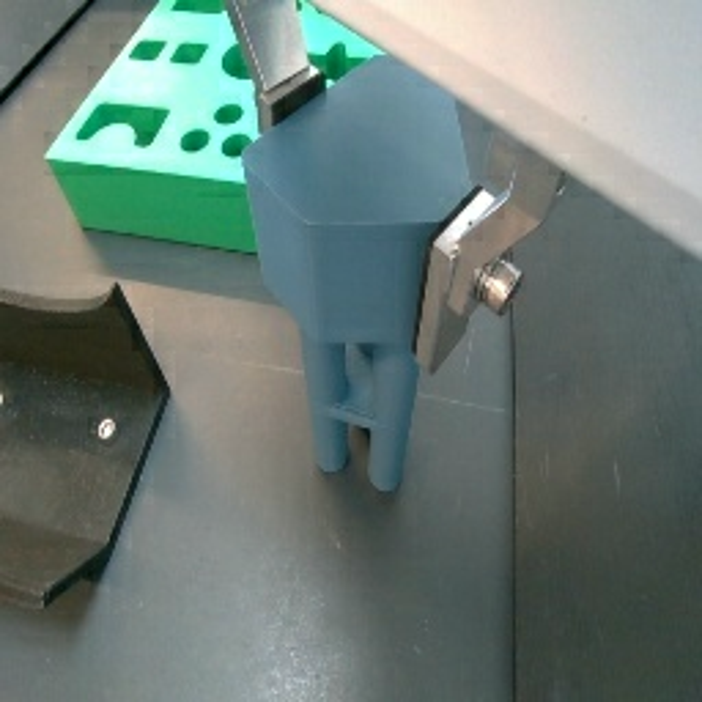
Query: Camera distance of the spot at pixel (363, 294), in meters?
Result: About 0.143 meters
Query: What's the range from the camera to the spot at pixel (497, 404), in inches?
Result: About 10.1 inches
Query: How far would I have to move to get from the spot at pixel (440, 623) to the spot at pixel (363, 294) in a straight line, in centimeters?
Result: About 13.5 centimeters
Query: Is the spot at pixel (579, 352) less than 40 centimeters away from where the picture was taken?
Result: Yes
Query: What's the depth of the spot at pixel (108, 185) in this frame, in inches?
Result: About 12.0 inches
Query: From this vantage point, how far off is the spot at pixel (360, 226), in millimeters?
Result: About 126 millimeters
